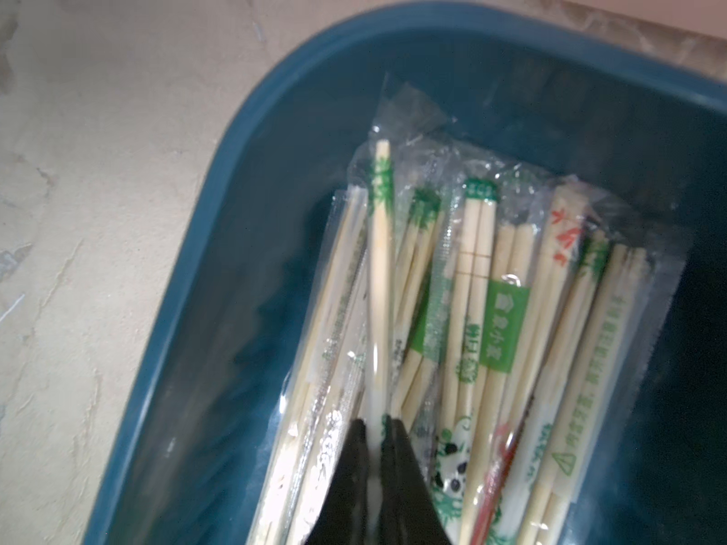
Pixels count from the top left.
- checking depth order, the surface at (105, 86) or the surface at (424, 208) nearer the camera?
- It's the surface at (424, 208).
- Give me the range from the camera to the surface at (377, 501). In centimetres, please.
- Somewhere near 7.8 cm.
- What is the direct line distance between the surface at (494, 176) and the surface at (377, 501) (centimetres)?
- Roughly 9.7 cm in a straight line.
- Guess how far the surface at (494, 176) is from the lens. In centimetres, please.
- 10.3 cm from the camera.
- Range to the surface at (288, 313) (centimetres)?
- 12.6 cm or so.
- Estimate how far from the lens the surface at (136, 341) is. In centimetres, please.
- The camera is 15.4 cm from the surface at (136, 341).
